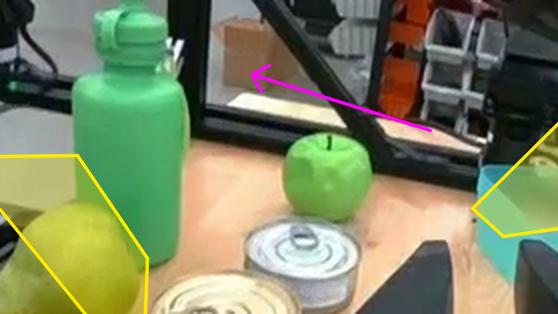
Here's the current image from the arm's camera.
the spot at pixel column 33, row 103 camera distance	80.4 centimeters.
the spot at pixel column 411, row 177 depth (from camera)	68.9 centimeters.
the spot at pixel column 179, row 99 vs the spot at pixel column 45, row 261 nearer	The spot at pixel column 45, row 261.
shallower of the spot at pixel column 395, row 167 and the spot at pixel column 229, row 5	The spot at pixel column 395, row 167.
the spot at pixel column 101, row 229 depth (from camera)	42.4 centimeters.
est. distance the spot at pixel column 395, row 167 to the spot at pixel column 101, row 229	35.4 centimeters.
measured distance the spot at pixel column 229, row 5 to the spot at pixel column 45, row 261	377.6 centimeters.
